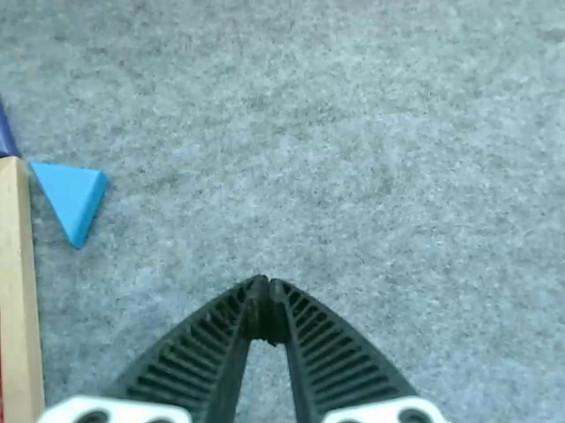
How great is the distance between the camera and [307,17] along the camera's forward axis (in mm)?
210

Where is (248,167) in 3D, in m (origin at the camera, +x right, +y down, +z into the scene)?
(-0.020, -0.020, 0.178)

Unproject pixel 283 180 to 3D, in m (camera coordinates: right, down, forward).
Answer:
(-0.004, -0.014, 0.176)

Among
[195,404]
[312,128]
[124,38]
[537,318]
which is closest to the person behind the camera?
[195,404]

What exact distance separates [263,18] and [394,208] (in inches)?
4.85

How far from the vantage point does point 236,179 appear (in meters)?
0.176

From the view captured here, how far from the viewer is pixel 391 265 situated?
161mm

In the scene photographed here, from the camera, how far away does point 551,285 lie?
15.7cm

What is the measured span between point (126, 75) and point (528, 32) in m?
0.206

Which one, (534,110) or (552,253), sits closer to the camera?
(552,253)

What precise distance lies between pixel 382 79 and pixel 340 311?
0.375ft

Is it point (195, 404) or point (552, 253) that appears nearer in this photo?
point (195, 404)

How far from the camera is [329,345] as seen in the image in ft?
0.308

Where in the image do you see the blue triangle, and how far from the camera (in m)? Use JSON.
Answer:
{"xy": [71, 199], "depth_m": 0.165}

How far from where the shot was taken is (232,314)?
106 millimetres

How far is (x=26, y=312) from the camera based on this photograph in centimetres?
14.9

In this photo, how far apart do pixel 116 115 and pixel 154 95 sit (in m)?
0.020

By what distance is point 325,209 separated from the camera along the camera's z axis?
0.170 metres
